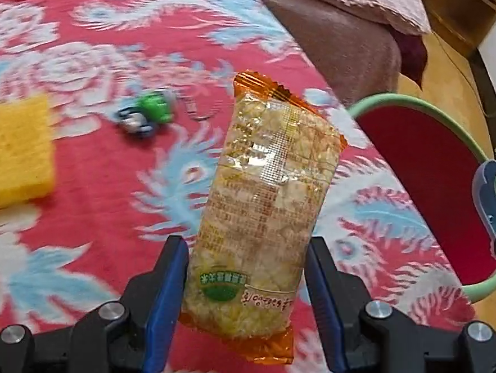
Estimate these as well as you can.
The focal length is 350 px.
Is a finger opening of 0.08 m too small for the snack packet? (yes/no)
no
Going by the image alone, is the snack packet on the right or the left of the small green car?
right
Thinking about the small green car, would the snack packet need to go farther away from the camera or closer to the camera to end up in the same spot?
farther
